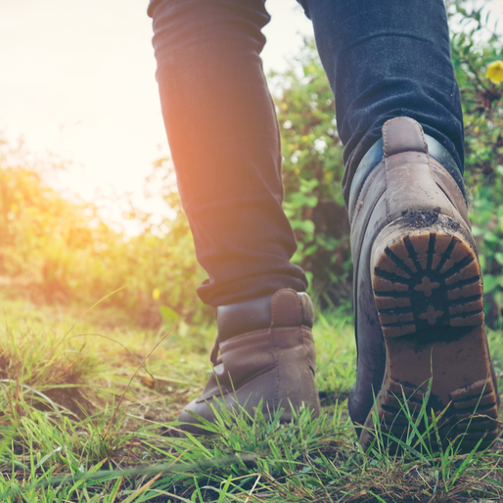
the brown leather boot at (418, 297) depth value (inches)	16.9
the spot at pixel (1, 434) camera depth (inches)	21.8
the spot at pixel (424, 21) distance from viewpoint (inches)	20.1
the spot at pixel (227, 247) to the spot at pixel (432, 412) depth separation (inches)	5.5
